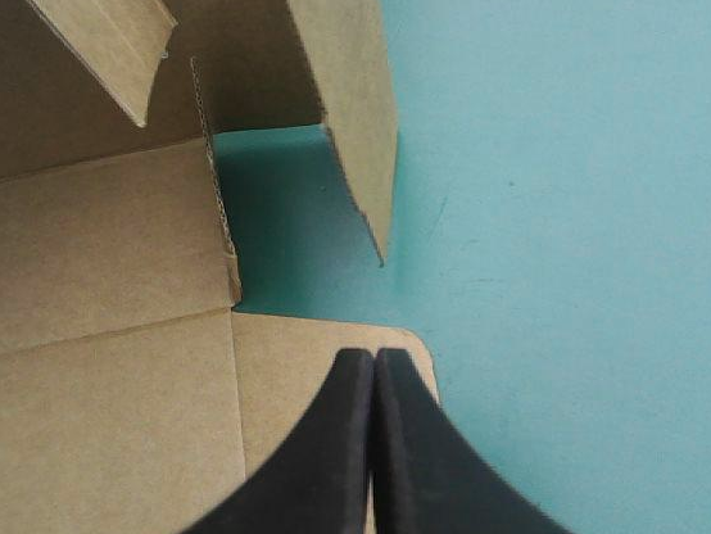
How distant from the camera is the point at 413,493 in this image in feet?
0.24

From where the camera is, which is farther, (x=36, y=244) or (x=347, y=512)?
(x=36, y=244)

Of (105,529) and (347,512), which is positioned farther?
(105,529)

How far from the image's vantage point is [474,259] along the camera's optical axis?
0.32 meters

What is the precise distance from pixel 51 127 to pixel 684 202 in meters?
0.32

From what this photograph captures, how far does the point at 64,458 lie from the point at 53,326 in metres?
0.07

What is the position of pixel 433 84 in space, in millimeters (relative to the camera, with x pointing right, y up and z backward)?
(45, 105, -357)

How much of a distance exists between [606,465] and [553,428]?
26mm

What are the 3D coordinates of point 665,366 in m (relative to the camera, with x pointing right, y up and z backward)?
(0.142, -0.045, -0.294)

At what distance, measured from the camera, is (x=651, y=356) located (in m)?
0.30

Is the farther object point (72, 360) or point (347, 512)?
point (72, 360)

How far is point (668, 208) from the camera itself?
0.32 metres

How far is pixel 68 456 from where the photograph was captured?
0.32m

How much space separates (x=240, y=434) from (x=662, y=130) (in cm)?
26.3

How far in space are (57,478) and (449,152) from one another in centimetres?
25.5

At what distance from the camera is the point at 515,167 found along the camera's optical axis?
0.33 meters

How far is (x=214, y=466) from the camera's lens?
30.4 cm

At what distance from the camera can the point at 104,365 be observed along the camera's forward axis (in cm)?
32.6

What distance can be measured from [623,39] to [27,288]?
350mm

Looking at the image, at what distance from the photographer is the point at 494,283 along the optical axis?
1.041ft

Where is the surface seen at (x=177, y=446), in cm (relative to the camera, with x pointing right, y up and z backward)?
(-8.4, -8.4, -30.9)
